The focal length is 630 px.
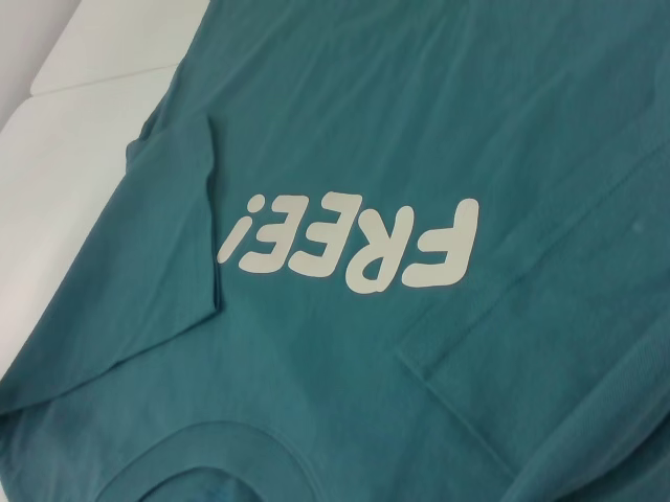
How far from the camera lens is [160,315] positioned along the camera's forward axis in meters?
0.409

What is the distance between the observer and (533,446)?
0.237m

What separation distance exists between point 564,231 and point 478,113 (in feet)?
0.307

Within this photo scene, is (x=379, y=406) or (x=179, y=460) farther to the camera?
(x=179, y=460)

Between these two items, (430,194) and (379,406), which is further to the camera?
(430,194)

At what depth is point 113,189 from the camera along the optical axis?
544mm

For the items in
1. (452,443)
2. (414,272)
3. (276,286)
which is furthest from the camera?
(276,286)

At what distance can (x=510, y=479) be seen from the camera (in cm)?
23.6

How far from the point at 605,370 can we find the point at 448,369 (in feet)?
0.208

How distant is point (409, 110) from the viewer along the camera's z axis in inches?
14.56

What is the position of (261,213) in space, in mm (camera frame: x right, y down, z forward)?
(-51, -25, 402)

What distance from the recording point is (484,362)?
26.4 cm

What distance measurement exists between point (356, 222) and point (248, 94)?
0.185m

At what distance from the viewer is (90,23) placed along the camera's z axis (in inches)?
30.65

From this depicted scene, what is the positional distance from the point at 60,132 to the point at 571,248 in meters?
0.574

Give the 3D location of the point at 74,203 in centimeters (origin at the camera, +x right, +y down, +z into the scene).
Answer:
(-23.8, -4.5, 57.1)

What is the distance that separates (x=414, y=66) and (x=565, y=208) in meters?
0.154

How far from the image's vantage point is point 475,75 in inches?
13.87

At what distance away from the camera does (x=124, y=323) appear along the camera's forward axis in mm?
428

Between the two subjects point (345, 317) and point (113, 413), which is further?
point (113, 413)

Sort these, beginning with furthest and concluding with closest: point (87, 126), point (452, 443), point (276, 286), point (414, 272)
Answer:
point (87, 126)
point (276, 286)
point (414, 272)
point (452, 443)

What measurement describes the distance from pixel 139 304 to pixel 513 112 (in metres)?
0.268

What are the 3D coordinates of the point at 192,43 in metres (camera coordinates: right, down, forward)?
(-0.135, -0.190, 0.579)
